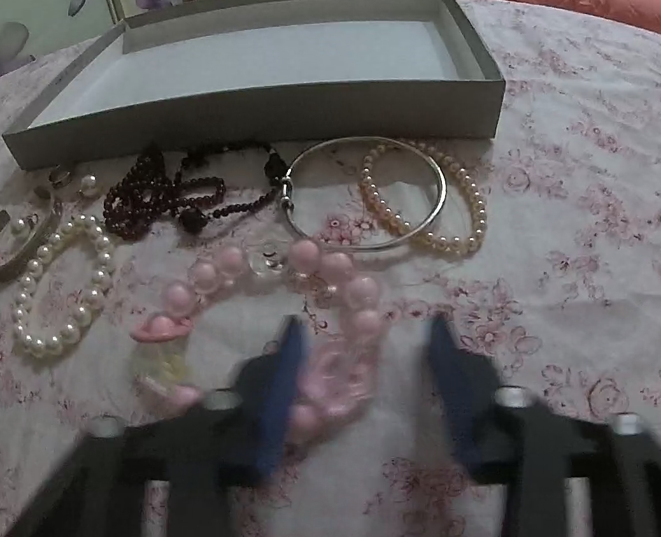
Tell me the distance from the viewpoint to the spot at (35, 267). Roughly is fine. 16 centimeters
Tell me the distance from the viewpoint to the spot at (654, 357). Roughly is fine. 11 centimeters
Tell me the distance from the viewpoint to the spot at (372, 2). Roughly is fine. 29 centimeters
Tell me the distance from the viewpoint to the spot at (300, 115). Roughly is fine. 18 centimeters
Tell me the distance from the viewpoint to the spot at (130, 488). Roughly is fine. 6 centimeters
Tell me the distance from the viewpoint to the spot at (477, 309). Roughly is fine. 13 centimeters
